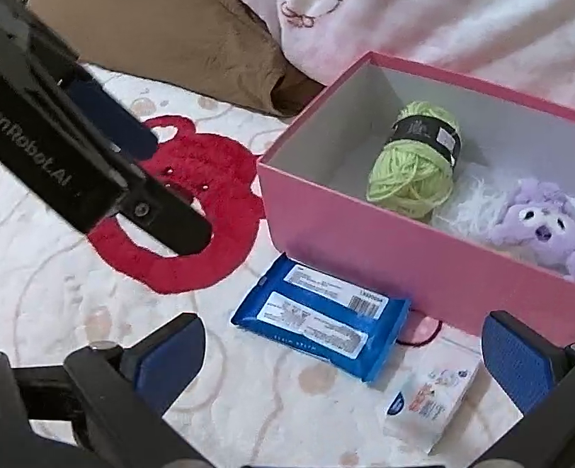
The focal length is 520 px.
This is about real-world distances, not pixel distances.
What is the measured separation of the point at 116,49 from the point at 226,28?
20.5 cm

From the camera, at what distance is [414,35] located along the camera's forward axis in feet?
1.666

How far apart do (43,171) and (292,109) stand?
20.20 inches

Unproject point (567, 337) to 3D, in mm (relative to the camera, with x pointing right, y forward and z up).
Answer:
(206, 347, -80)

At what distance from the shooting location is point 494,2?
1.483ft

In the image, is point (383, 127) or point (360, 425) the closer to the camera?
point (360, 425)

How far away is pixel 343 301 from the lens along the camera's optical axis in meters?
0.430

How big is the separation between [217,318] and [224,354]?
3.7cm

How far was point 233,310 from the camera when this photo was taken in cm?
45.0

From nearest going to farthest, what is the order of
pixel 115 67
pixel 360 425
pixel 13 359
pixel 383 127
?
pixel 360 425 < pixel 13 359 < pixel 383 127 < pixel 115 67

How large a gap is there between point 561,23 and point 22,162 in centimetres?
47.5

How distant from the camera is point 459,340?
0.412 meters

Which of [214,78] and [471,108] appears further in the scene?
[214,78]

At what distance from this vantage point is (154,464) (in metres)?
0.060

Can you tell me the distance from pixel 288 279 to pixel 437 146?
0.183 metres

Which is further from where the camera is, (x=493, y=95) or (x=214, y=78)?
(x=214, y=78)

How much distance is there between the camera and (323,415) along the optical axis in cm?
37.4

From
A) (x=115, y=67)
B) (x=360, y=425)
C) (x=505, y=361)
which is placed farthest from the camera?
(x=115, y=67)

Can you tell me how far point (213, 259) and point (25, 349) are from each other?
196 mm

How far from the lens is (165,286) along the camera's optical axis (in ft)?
1.540

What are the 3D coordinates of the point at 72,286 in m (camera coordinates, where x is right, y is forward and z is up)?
(-0.204, 0.470, -0.052)

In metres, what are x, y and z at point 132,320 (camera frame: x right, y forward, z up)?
(-0.136, 0.443, -0.076)

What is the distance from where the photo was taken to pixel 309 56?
1.887ft
